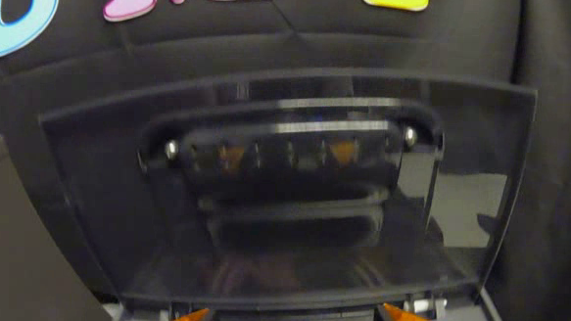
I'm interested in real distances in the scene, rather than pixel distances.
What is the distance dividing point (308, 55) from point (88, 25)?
462 mm

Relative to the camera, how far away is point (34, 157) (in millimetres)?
613

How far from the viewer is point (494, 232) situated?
0.773 feet

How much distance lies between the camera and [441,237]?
23.6 centimetres

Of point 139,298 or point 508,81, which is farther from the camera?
point 508,81

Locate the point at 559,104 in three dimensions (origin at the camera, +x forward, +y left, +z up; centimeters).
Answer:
(48.7, -57.8, 15.8)

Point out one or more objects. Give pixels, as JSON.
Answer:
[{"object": "glossy dark lid", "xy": [291, 195]}]

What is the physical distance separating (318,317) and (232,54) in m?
0.53

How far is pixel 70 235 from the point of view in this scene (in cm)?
67.6

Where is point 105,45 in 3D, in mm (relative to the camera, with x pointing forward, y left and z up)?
(539, 364, 277)

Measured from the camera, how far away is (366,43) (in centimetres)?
59.3

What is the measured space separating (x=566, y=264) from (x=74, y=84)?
1158 millimetres

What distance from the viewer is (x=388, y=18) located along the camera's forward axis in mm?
573

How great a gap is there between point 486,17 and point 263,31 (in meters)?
0.52

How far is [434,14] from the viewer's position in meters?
0.57

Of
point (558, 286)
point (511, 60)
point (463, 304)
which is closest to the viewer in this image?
point (463, 304)

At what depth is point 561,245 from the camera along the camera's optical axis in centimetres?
48.4

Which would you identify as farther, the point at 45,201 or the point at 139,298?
the point at 45,201
